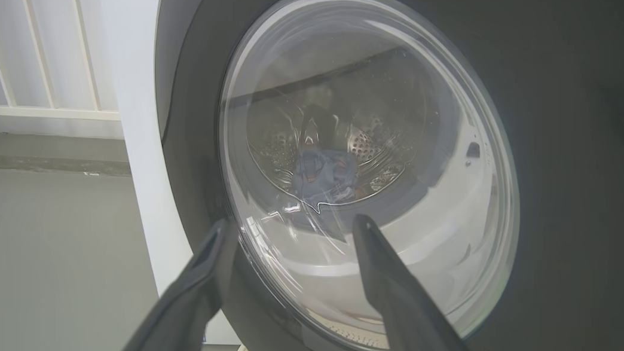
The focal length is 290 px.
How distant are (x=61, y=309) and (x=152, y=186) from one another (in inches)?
18.29

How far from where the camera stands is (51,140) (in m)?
1.085

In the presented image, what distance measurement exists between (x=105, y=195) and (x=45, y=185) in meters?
0.237

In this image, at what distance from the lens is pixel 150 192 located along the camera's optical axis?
15.95 inches

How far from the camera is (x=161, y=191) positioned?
1.324 feet

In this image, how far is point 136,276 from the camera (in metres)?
0.695

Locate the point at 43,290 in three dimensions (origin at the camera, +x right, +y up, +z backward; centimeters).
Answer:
(-61.8, -26.8, -62.8)

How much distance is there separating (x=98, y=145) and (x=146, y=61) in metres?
1.011

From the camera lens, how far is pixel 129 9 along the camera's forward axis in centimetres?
29.4

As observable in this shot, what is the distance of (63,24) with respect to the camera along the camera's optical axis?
84.4 centimetres

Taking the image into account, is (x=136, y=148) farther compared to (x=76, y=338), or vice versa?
(x=76, y=338)

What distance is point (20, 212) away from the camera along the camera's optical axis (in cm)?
82.7

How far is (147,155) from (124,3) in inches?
7.17

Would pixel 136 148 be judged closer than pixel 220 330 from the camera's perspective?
Yes

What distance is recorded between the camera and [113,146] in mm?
1104

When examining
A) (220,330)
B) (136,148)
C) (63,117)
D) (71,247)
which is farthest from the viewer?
(63,117)

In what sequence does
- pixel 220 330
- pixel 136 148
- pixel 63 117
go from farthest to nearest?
pixel 63 117, pixel 220 330, pixel 136 148

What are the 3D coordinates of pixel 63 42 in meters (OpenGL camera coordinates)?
(-0.799, 0.430, -0.869)

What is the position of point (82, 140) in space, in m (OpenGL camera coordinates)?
(-0.918, 0.139, -1.111)

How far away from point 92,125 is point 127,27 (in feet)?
3.361

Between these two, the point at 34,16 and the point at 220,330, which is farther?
the point at 34,16

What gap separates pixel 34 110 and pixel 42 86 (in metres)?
0.106

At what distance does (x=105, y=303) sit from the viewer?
62.5 cm
